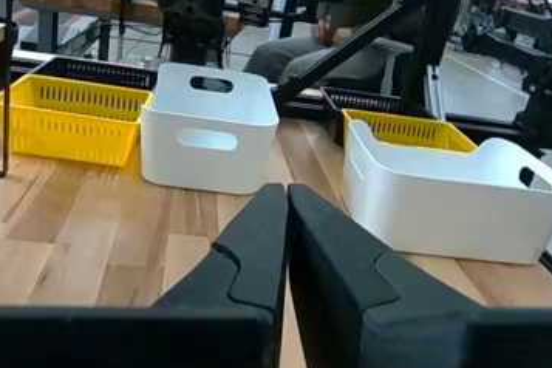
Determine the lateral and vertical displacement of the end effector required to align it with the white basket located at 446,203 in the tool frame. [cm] 17 centimeters to the right and 16 centimeters down.
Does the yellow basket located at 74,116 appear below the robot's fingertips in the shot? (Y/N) N.
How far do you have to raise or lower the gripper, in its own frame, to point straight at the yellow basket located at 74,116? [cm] 11 centimeters down.
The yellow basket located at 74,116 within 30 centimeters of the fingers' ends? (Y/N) N.
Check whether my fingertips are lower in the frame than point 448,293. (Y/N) N.
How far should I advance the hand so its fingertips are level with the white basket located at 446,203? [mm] 298 millimeters.
